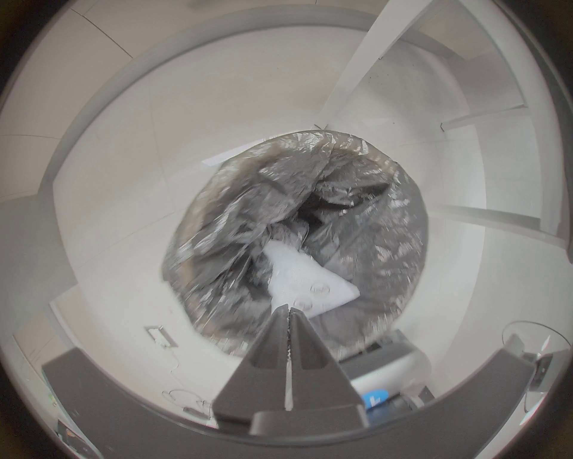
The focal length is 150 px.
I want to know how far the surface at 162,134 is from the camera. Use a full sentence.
The distance between the lens and the surface at 162,134 is 28.2 centimetres.
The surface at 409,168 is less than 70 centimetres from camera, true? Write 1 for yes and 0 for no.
1
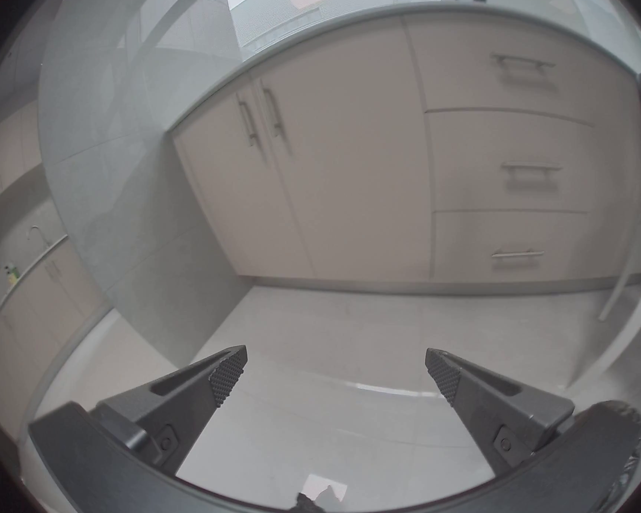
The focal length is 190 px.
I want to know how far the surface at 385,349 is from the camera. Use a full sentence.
The distance between the lens and the surface at 385,349 is 49.6 centimetres.
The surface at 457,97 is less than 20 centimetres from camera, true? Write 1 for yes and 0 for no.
0
